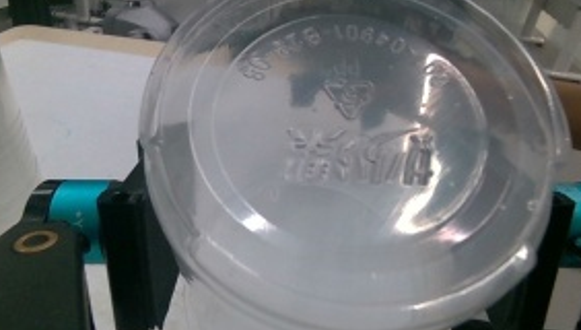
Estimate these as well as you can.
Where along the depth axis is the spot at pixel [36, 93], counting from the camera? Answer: About 0.471 metres.
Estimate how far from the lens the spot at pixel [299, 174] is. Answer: About 0.081 metres.
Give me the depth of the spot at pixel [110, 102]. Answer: About 0.475 metres.
